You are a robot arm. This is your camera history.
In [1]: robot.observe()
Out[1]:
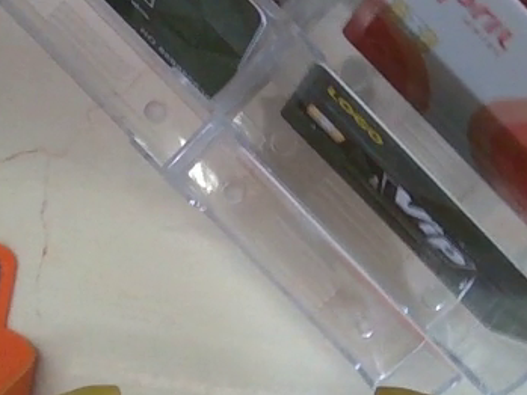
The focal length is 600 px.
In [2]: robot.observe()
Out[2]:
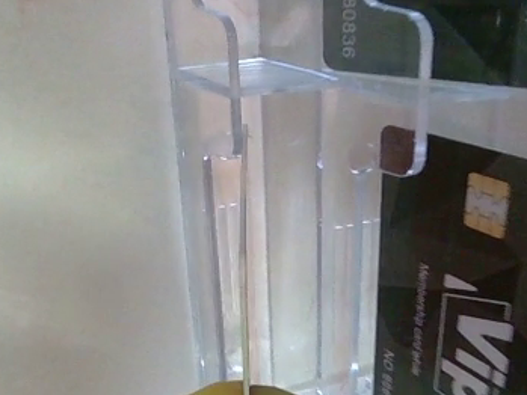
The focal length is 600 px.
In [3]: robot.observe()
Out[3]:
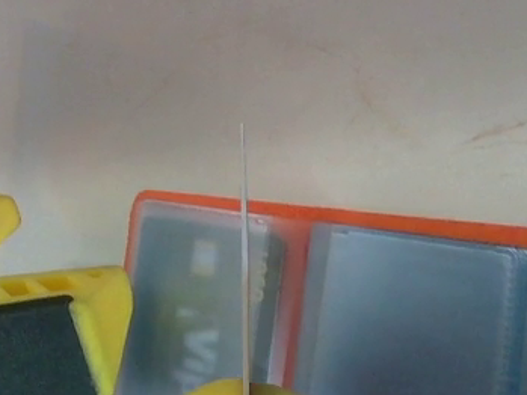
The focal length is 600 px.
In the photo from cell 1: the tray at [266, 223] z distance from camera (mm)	195
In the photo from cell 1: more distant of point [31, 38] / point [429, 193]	point [31, 38]
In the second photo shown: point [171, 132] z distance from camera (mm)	136
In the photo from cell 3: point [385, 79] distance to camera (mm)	173
